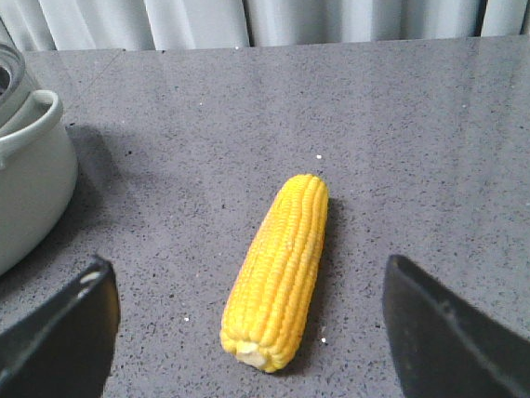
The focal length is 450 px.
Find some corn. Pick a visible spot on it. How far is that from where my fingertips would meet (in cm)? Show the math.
Where the fingertips would meet: at (250, 288), depth ≈ 11.7 cm
Corn: at (264, 319), depth ≈ 26.7 cm
Ahead = object depth - fingertip depth = 26.7 - 11.7 = 15.0 cm
Right of the fingertips ≈ 0.9 cm
Down from the fingertips ≈ 5.8 cm
Distance = √(ahead² + right² + down²) = √(15.0² + 0.9² + 5.8²) = 16.1 cm
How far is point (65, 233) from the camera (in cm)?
41.2
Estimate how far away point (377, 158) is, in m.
0.428
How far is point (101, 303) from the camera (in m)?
0.103
